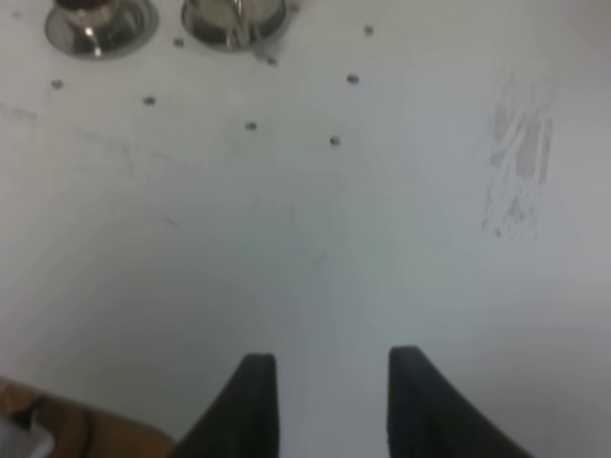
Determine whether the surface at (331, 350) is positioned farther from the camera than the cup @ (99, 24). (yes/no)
No.
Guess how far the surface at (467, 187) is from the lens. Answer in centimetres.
43.6
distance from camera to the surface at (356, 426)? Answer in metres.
0.337
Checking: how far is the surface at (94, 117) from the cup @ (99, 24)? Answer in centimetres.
8.9
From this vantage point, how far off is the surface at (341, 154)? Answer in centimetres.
45.0
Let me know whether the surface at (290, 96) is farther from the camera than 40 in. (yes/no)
No.
